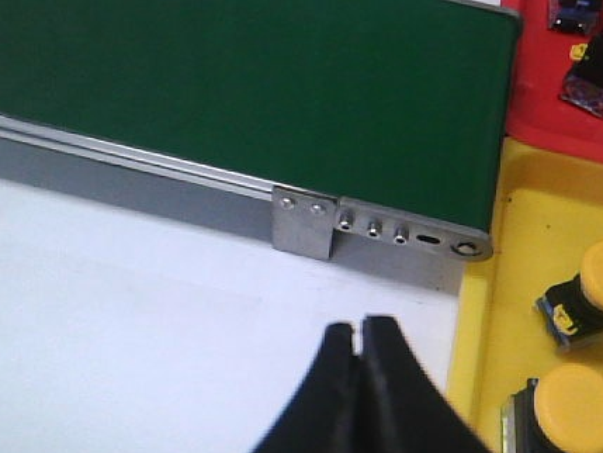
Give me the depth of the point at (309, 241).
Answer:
~38.6cm
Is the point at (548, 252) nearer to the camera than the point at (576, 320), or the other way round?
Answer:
the point at (576, 320)
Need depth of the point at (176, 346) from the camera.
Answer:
~37.5cm
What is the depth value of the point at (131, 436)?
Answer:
~35.3cm
